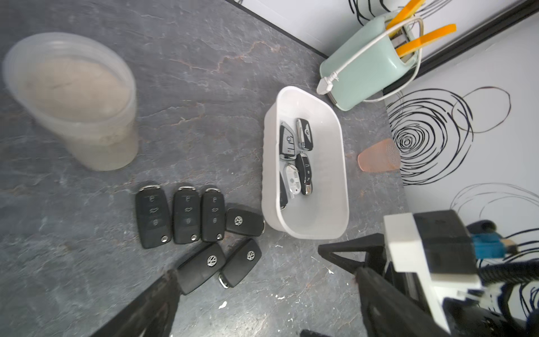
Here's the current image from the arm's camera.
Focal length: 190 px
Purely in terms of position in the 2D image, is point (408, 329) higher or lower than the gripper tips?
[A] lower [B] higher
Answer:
A
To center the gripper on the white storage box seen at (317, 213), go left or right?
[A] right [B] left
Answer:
A
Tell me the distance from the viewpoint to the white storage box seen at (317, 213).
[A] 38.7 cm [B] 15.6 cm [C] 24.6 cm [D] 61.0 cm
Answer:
A
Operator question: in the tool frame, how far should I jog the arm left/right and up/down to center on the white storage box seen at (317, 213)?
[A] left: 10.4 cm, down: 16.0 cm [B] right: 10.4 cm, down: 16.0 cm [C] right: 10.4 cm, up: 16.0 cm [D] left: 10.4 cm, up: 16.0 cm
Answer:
B
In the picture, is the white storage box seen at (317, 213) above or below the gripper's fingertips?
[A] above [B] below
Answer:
A
